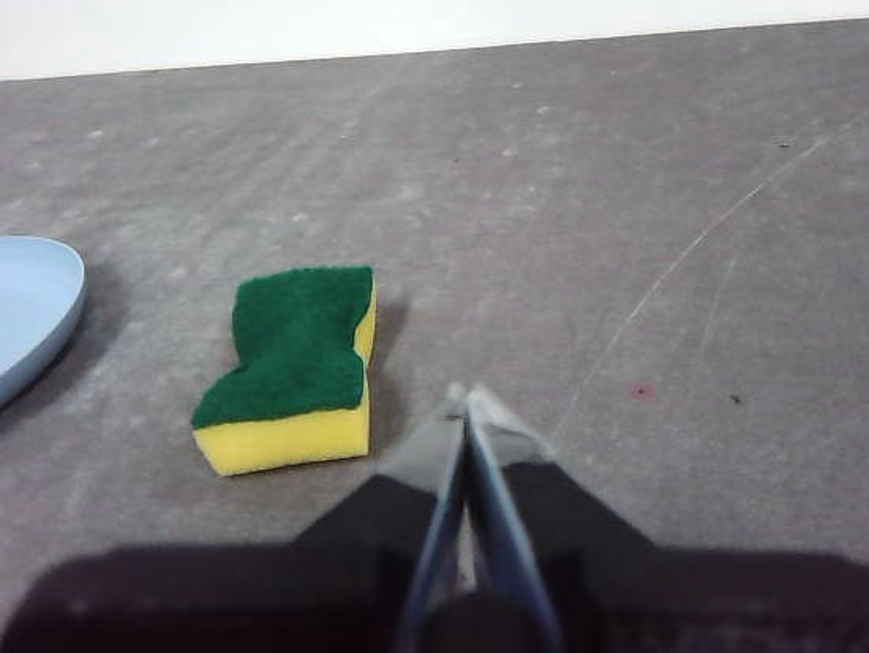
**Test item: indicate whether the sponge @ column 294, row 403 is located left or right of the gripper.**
left

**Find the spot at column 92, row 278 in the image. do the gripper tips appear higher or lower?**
lower

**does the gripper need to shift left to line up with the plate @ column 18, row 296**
yes

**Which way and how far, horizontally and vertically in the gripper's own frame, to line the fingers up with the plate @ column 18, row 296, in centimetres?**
left: 26.1 centimetres / down: 9.2 centimetres

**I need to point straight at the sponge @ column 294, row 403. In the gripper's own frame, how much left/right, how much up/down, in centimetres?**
left: 6.7 centimetres / down: 7.5 centimetres

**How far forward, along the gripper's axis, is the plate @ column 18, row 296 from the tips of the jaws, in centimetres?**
~26.9 centimetres

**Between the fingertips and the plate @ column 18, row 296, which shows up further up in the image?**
the plate @ column 18, row 296

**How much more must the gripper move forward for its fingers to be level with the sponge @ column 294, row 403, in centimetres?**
~12.4 centimetres

